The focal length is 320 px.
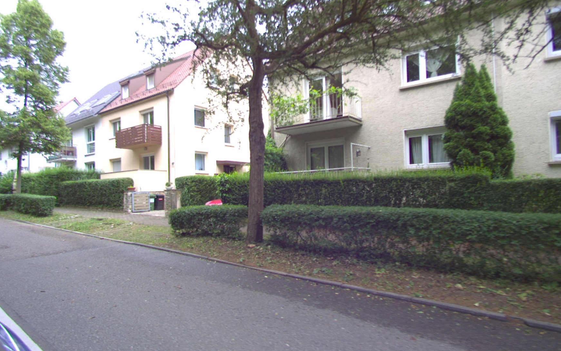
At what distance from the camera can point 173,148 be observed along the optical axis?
19.2 meters

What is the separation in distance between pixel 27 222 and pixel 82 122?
601 inches

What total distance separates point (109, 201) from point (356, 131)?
13995 millimetres

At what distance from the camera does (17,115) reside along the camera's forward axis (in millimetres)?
16353

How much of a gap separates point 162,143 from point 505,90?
1728 cm

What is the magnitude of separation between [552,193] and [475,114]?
3.16 meters

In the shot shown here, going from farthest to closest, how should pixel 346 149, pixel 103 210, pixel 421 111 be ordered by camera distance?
pixel 103 210
pixel 346 149
pixel 421 111

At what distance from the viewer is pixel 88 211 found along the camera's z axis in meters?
18.1

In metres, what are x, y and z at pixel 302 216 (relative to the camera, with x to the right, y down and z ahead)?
(0.41, 0.77, 6.22)

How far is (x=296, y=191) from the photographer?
35.3 feet

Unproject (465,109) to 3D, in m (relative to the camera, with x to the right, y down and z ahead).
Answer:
(5.41, -1.88, 9.72)

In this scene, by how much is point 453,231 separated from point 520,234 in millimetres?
762

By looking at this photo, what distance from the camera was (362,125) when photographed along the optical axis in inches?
498

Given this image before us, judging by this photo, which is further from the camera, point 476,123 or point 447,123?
point 447,123

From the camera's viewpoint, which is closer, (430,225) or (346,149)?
(430,225)

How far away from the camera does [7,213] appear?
16831mm

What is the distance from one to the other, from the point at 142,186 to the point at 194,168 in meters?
3.47

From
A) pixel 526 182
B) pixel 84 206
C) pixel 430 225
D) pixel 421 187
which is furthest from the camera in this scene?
pixel 84 206

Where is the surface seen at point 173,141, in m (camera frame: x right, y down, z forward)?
(-6.45, -1.99, 19.21)

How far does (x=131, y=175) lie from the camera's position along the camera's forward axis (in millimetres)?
18330

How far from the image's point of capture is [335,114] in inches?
582

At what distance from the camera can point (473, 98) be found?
9.60m

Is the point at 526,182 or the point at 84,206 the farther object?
the point at 84,206
